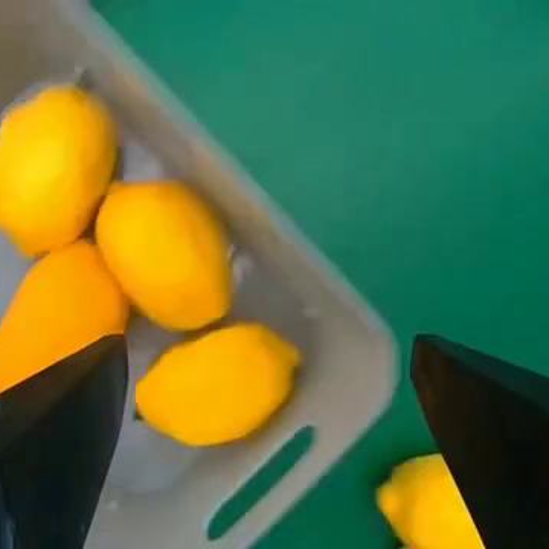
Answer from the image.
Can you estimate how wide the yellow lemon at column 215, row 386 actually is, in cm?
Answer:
5.9
